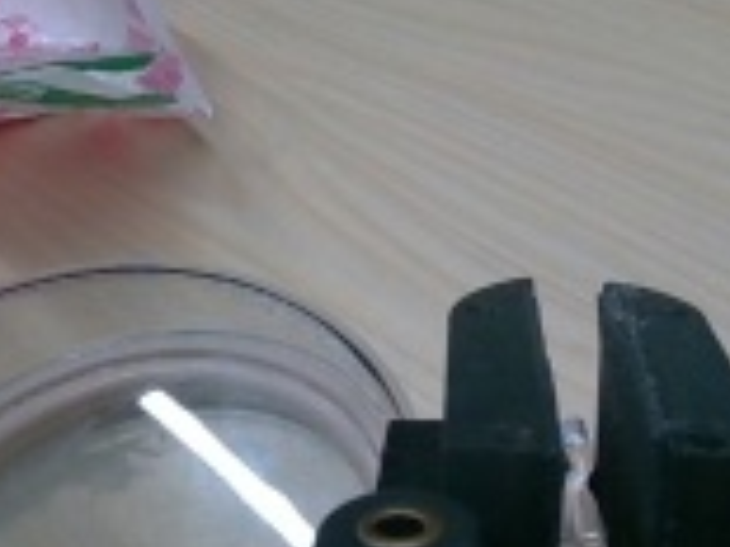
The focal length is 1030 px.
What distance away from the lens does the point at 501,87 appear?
0.344 m

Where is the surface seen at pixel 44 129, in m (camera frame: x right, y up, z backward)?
(-0.108, 0.049, -0.365)

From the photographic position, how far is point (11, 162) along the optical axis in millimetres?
352

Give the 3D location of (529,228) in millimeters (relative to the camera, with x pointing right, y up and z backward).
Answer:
(48, 13, -292)

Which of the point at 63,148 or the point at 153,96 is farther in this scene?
the point at 63,148

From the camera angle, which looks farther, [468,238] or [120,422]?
[468,238]

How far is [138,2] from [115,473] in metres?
0.221

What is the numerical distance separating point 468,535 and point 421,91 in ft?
0.958

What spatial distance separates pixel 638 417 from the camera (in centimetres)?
8.3

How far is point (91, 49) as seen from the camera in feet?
1.011

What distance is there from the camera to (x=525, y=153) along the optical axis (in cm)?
31.7

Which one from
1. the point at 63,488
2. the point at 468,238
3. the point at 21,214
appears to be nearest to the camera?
the point at 63,488

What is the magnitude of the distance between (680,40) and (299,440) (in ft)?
0.897

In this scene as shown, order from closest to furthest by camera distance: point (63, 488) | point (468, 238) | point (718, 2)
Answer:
point (63, 488), point (468, 238), point (718, 2)

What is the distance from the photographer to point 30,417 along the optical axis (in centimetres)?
12.4

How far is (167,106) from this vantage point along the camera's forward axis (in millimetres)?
329

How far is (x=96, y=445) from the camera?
12.6 centimetres

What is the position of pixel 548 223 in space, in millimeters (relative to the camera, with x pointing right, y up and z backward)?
(53, 14, -292)

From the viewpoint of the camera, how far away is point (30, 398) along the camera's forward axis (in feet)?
0.410

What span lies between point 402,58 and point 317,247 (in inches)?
3.89

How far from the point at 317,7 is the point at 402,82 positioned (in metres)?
0.066

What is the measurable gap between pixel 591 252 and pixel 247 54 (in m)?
0.164

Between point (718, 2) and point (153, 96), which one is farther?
point (718, 2)
